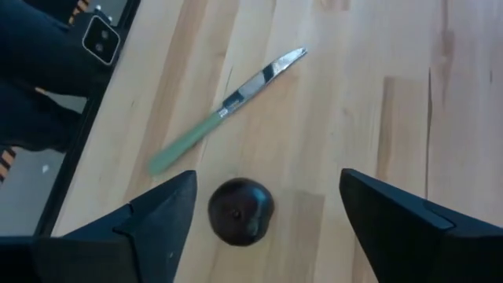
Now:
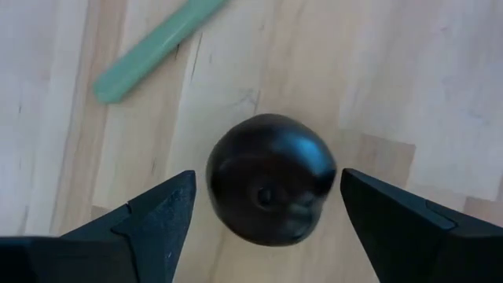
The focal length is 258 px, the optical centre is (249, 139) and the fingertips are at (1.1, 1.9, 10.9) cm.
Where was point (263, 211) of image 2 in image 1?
[235, 222]
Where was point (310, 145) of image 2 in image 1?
[259, 190]
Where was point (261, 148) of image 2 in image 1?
[233, 192]
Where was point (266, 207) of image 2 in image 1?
[236, 220]
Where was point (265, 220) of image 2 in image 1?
[236, 227]
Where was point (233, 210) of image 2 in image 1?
[220, 224]
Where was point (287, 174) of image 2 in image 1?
[248, 201]
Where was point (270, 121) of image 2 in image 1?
[240, 180]
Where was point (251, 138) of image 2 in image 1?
[229, 188]
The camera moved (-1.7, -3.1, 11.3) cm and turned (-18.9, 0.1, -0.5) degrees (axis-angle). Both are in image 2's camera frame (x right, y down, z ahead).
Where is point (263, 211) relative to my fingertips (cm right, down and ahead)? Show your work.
In image 1: (235, 222)
Lens distortion: small
Corrected for the turn = (235, 222) rotated by (18.9, -0.1, 0.5) degrees = (235, 134)
Shift in y = 134 − 211 = -77 px
Pixels from centre = 134 − 139 = -5 px
Depth = (focal length × move down − pixels from centre × move ahead) / shift = (258 × (-3.1) − (-5) × 11.3) / (-77) = (-799.8 − (-56.5)) / (-77) = -743.3 / (-77) = 9.7 cm
Right of the camera = (x − centre x) × depth / focal length = (263 − 249) × 9.7 / 258 = 0.5 cm
Down from the camera = (y − centre y) × depth / focal length = (211 − 139) × 9.7 / 258 = 2.7 cm
Offset = (right, down, depth) − fingertips = (0.5, 2.7, 9.7) − (1.1, 1.9, 10.9) = (-0.6, 0.8, -1.2) cm
Between the fingers? yes
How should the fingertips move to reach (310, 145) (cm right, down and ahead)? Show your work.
In image 1: (259, 190)
Lens distortion: small
Corrected for the turn = (259, 190) rotated by (18.9, -0.1, 0.5) degrees = (258, 104)
Shift in x = 258 − 310 = -52 px
Pixels from centre = 258 − 249 = 9 px
Depth = (focal length × move right − pixels from centre × move ahead) / shift = (258 × (-1.7) − 9 × 11.3) / (-52) = (-438.6 − 101.7) / (-52) = -540.3 / (-52) = 10.4 cm
Right of the camera = (x − centre x) × depth / focal length = (310 − 249) × 10.4 / 258 = 2.5 cm
Down from the camera = (y − centre y) × depth / focal length = (145 − 139) × 10.4 / 258 = 0.2 cm
Offset = (right, down, depth) − fingertips = (2.5, 0.2, 10.4) − (1.1, 1.9, 10.9) = (1.4, -1.7, -0.5) cm
Between the fingers? maybe
